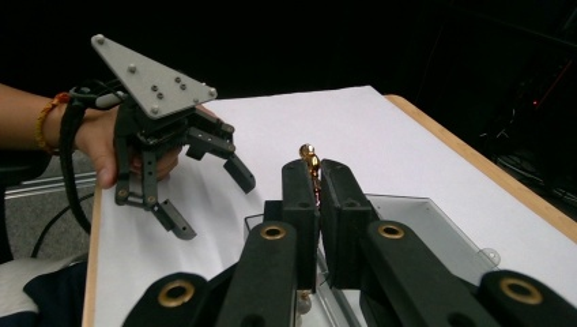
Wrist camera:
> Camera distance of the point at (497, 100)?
1.38 meters
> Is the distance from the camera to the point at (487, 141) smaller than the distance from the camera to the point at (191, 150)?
No
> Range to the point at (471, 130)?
1.50 meters
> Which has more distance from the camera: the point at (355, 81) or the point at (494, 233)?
The point at (355, 81)
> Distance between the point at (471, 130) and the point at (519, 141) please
0.49 meters
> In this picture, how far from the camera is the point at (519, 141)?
1.74 meters
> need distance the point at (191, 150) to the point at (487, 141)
1.84 meters
